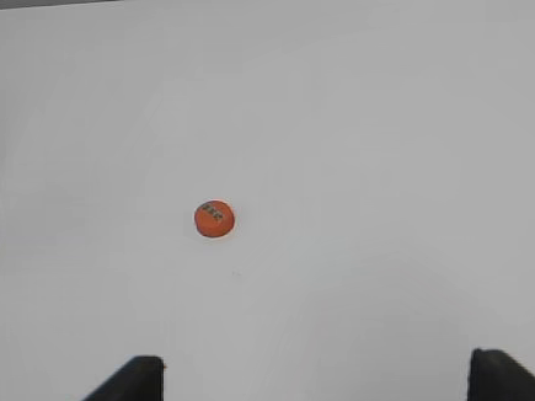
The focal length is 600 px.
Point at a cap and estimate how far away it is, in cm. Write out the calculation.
Location: (214, 220)
Opposite edges: (194, 218), (234, 218)
Size in the image = 234 - 194 = 40 px
True size ≈ 3.0 cm
Distance from the camera = focal length · true size / size in the image = 600 · 3.0 / 40 = 45.0 cm
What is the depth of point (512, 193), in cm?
47.7
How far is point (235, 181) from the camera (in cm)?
50.2
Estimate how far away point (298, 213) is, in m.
0.48
